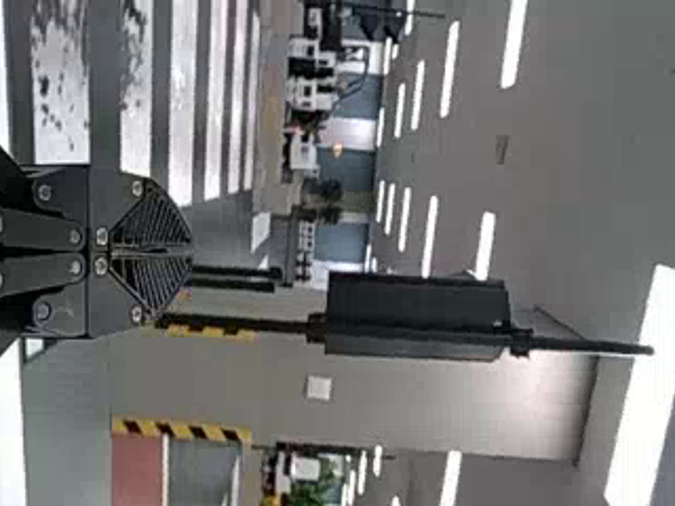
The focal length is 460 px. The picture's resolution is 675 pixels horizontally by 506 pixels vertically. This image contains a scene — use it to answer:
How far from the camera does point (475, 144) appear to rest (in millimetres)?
5083

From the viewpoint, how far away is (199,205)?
3931mm

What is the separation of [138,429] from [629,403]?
255.9 centimetres

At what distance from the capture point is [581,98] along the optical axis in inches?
115.03

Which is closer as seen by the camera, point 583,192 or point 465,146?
point 583,192

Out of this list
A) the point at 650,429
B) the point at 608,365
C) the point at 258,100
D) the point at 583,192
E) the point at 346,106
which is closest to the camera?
the point at 650,429

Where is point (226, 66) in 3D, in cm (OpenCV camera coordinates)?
(-108.7, -183.6, 445.3)

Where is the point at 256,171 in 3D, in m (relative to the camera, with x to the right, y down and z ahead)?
(-1.199, -1.202, 6.739)

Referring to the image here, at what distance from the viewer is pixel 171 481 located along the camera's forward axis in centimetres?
369.0

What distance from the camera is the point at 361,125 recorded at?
12.723 m

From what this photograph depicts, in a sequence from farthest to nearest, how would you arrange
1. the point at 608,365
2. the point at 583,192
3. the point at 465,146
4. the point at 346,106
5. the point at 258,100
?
1. the point at 346,106
2. the point at 258,100
3. the point at 465,146
4. the point at 583,192
5. the point at 608,365

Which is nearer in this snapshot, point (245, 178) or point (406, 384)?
point (406, 384)

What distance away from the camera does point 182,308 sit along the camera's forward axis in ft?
8.405

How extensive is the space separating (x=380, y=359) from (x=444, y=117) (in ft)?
16.408

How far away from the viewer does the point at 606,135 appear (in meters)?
2.605

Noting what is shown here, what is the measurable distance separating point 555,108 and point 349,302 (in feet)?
8.135

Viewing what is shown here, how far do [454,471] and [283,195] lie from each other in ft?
14.517

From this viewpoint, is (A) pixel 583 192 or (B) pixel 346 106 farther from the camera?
(B) pixel 346 106

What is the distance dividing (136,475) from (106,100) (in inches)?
98.73

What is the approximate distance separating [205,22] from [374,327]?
124.99 inches

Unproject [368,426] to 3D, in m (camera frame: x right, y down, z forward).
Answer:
(0.171, 0.973, 2.548)

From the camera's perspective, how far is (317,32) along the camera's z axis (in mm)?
8603

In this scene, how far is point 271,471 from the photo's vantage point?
894.5 centimetres
